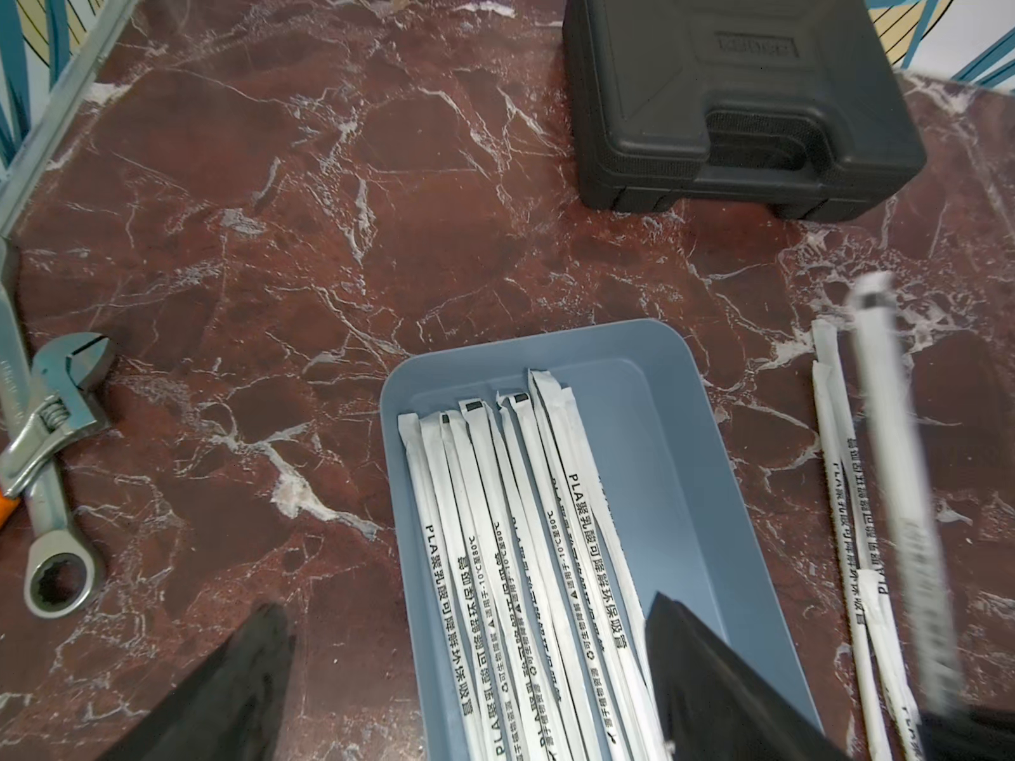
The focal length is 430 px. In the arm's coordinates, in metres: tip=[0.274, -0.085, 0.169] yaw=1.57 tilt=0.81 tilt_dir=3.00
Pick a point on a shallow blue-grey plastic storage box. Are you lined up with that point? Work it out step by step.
Shallow blue-grey plastic storage box: at (628, 368)
Going straight down, the gripper lands at: (431, 568)
Error right in the picture ≈ 0.131 m
Error up in the picture ≈ 0.116 m
Picture right, in the arm's axes = (cos(yaw), sin(yaw)) = (cos(1.57), sin(1.57)) = (0.001, 1.000)
Picture up, in the arm's axes = (-sin(yaw), cos(yaw)) = (-1.000, 0.001)
Move = error right × picture right + error up × picture up = 0.131 × (0.001, 1.000) + 0.116 × (-1.000, 0.001) = (-0.116, 0.131) m
Goal = tip + move = (0.274, -0.085) + (-0.116, 0.131) = (0.158, 0.046) m
Distance to move = √((-0.116)² + 0.131²) = 0.175 m
Lined up (within 0.02 m)? 0.175 ≥ 0.02, so no
